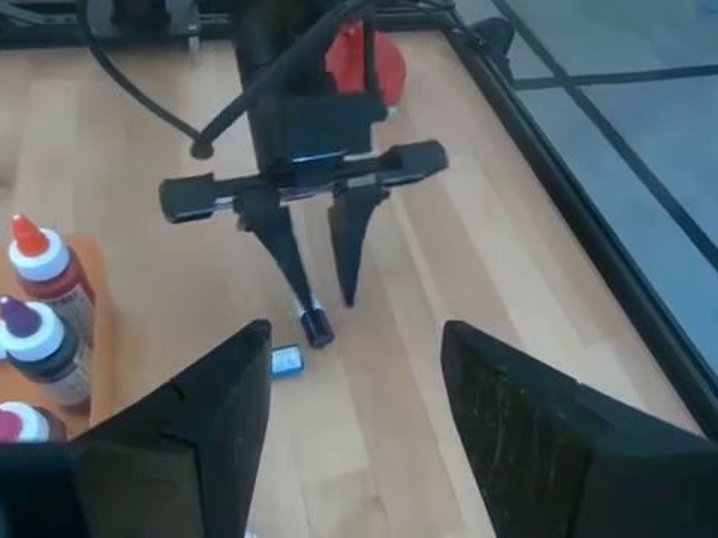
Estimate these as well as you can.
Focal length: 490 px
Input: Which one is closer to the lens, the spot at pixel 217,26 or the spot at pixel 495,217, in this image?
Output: The spot at pixel 495,217
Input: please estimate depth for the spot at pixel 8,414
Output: 7.7 inches
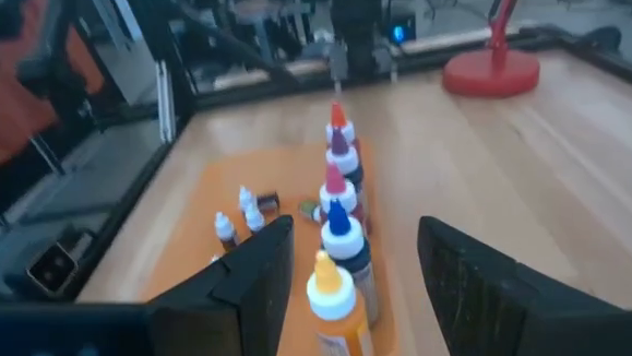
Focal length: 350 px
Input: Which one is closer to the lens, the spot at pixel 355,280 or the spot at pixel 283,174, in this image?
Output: The spot at pixel 355,280
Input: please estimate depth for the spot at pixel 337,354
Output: 8.2 inches
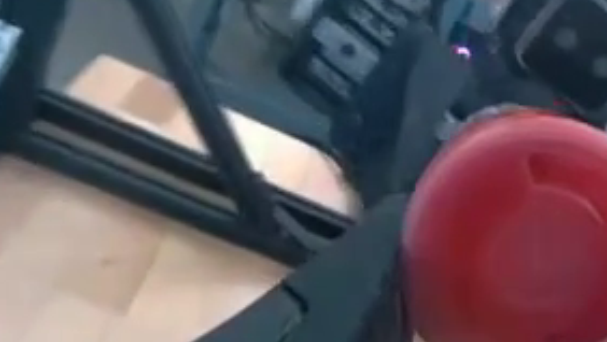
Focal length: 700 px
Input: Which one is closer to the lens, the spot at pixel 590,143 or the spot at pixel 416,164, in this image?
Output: The spot at pixel 590,143
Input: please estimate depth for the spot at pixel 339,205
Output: 27.9 inches
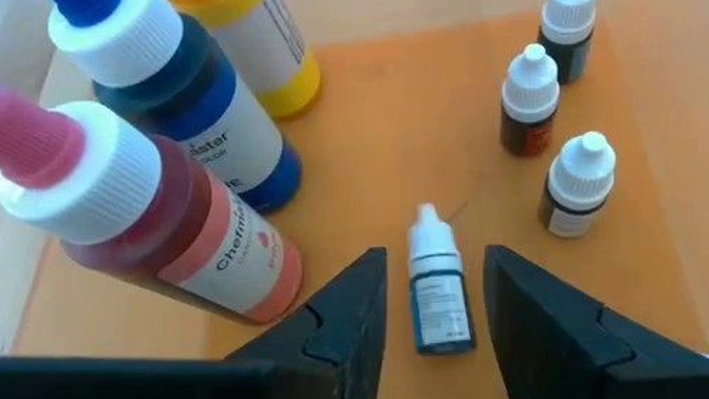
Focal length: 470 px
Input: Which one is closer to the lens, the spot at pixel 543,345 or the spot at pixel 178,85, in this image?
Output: The spot at pixel 543,345
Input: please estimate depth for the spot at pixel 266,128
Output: 6.4 inches
